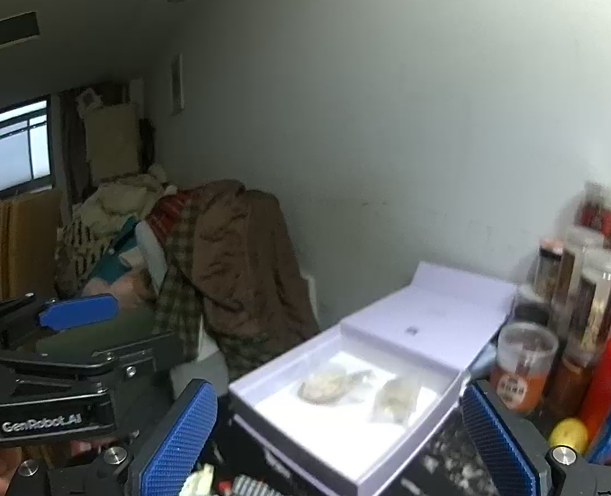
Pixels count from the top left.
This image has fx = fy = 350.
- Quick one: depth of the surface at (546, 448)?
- approximately 6.1 cm
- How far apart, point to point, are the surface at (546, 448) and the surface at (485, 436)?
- approximately 2.3 cm
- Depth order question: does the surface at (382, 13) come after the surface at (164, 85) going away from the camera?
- no
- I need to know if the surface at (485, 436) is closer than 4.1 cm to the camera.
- no
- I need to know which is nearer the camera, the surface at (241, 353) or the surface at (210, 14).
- the surface at (241, 353)
